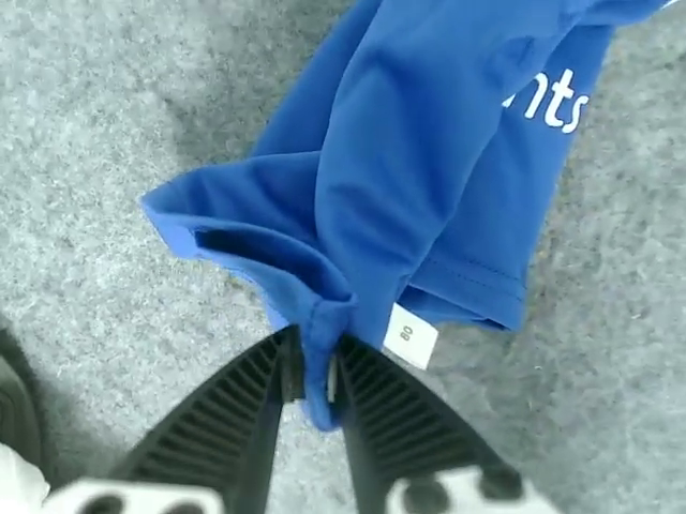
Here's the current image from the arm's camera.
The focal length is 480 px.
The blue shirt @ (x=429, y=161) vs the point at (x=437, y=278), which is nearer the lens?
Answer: Looks like the blue shirt @ (x=429, y=161).
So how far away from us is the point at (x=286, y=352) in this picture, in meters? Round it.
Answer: Maybe 0.12 meters.
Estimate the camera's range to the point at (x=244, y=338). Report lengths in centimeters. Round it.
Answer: I'd say 22 centimeters.
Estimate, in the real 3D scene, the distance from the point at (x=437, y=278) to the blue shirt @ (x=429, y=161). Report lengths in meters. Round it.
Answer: Looks like 0.05 meters.
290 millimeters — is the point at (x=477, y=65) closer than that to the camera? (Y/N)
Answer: Y.
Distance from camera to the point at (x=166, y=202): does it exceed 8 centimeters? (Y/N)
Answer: Y.
